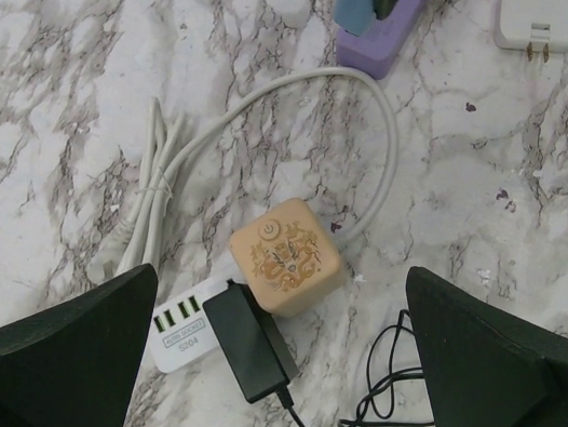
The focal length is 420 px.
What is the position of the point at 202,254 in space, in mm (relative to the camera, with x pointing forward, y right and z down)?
(360, -69, 35)

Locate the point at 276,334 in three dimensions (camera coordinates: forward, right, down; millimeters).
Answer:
(291, -5, 84)

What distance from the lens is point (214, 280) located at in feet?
1.057

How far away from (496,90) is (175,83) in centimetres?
28.6

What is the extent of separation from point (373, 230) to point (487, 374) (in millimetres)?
261

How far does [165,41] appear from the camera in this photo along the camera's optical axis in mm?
414

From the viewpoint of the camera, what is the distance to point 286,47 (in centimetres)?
39.2

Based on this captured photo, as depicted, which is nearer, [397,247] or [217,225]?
[397,247]

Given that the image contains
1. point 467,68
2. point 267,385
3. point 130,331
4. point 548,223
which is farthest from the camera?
point 467,68

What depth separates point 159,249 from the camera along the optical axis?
349 millimetres

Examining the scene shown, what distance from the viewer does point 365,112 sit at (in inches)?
14.40

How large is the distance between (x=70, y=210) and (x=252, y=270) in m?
0.222

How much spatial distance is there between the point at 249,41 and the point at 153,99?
0.104 m

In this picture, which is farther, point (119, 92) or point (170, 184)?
point (119, 92)

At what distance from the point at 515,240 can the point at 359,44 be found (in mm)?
203

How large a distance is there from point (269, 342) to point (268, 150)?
17.3cm

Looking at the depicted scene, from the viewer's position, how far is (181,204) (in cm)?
37.3

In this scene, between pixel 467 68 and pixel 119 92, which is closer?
pixel 467 68

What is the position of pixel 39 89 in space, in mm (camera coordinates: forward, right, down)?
(424, -240, -122)

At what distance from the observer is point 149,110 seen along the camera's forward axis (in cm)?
38.2

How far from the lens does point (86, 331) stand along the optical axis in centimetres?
10.2

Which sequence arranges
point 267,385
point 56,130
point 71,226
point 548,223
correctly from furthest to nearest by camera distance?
1. point 56,130
2. point 71,226
3. point 548,223
4. point 267,385

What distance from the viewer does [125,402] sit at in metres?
0.125
